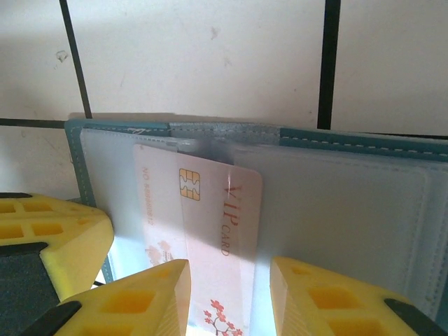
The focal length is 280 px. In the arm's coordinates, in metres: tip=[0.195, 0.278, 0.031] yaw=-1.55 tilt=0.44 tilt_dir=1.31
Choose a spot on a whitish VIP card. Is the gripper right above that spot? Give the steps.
Whitish VIP card: pixel (204, 210)
Where the gripper would land: (241, 256)
Offset right in the image ≈ -0.015 m
Offset up in the image ≈ 0.016 m
Image right, in the arm's axes = (cos(yaw), sin(yaw)) = (cos(-1.55), sin(-1.55)) = (0.021, -1.000)
Image up, in the arm's axes = (-sin(yaw), cos(yaw)) = (1.000, 0.021)
Move = offset right · image right + offset up · image up = -0.015 · (0.021, -1.000) + 0.016 · (1.000, 0.021) = (0.016, 0.015) m
Target = tip + move = (0.195, 0.278) + (0.016, 0.015) = (0.211, 0.293) m
Length of the move = √(0.016² + 0.015²) = 0.022 m
Lined up (within 0.02 m)? 0.022 ≥ 0.02, so no
